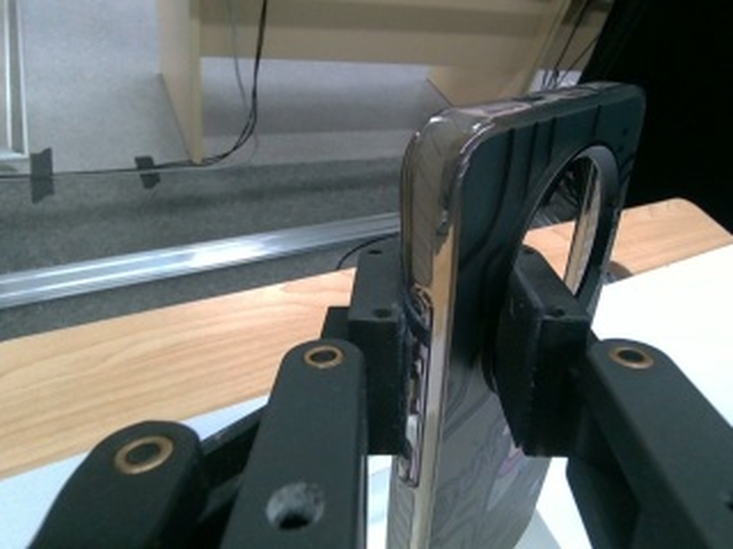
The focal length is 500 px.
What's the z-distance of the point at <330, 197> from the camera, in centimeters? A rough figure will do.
From the lens, the point at <330, 197> is about 158 centimeters away.

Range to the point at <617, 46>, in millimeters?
The z-distance from the camera to the point at <617, 46> is 1362 millimeters.

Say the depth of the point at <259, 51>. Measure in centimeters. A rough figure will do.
Relative to the camera, the point at <259, 51> sits at a depth of 134 centimeters.

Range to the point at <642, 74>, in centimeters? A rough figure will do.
The camera is separated from the point at <642, 74> by 133 centimeters.

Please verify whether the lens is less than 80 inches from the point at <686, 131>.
Yep

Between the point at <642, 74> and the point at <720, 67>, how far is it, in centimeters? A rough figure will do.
Measured point to point, the point at <720, 67> and the point at <642, 74> are 21 centimeters apart.

